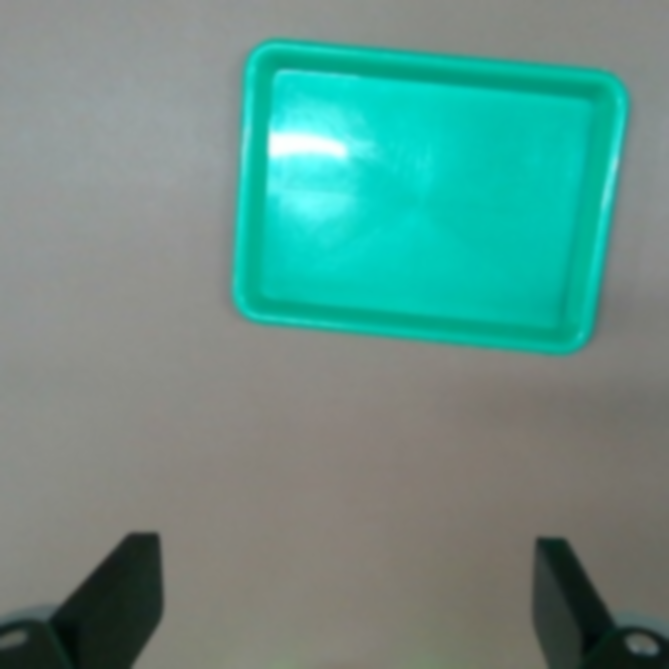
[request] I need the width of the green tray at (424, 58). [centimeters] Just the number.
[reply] 33.7
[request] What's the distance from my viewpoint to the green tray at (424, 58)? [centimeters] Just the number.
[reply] 55.0
